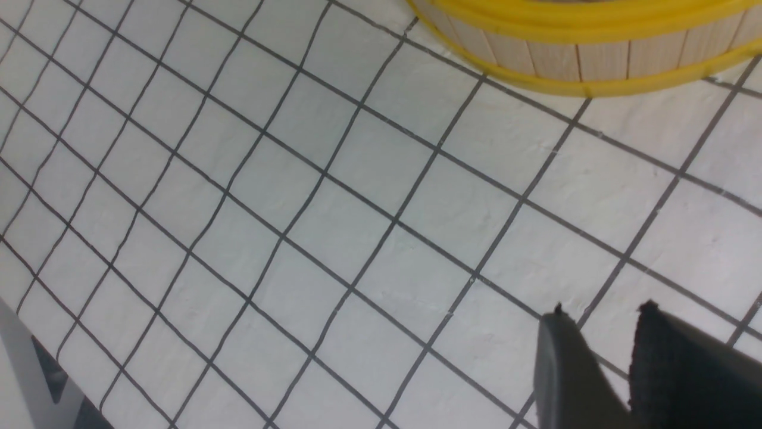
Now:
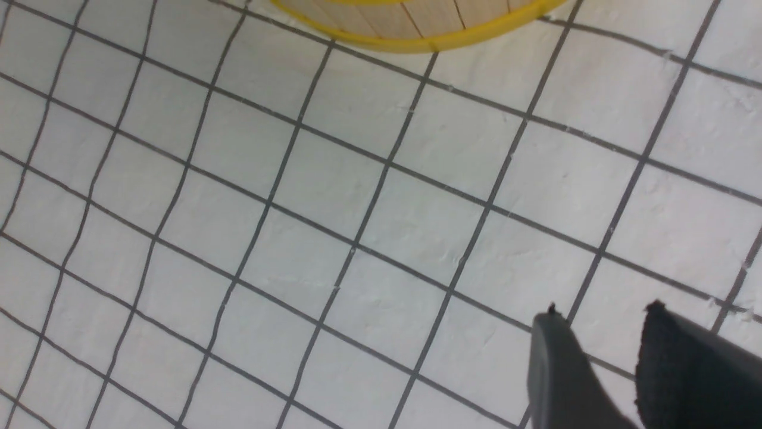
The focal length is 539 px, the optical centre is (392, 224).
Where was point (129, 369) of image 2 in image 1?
[233, 358]
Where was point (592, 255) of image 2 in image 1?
[732, 327]
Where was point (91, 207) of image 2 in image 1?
[228, 199]
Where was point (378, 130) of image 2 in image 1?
[517, 166]
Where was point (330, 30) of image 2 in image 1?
[487, 64]
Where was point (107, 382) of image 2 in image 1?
[209, 366]
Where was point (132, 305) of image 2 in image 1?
[248, 296]
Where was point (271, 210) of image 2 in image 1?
[397, 227]
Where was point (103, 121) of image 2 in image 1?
[253, 122]
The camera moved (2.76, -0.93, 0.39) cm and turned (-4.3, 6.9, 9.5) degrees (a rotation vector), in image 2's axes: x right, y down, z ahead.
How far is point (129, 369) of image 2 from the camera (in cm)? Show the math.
In image 1: (233, 358)
Lens distortion: small
Without the rotation = (233, 358) rotated by (4.3, -6.9, -9.5) degrees = (185, 351)
Shift in x = 185 - 129 = 56 px
Pixels from centre = 185 - 392 = -207 px
Depth = (focal length * move right - pixels from centre * move ahead) / shift = (539 * 2.76 - (-207) * 0.39) / 56 = (1487.64 - (-80.73)) / 56 = 1568.37 / 56 = 28.0 cm
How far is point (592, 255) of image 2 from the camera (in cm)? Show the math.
In image 1: (732, 327)
Lens distortion: small
Without the rotation = (732, 327) rotated by (4.3, -6.9, -9.5) degrees = (653, 232)
Shift in x = 653 - 592 = 61 px
Pixels from centre = 653 - 392 = 261 px
Depth = (focal length * move right - pixels from centre * move ahead) / shift = (539 * 2.76 - 261 * 0.39) / 61 = (1487.64 - 101.79) / 61 = 1385.85 / 61 = 22.7 cm
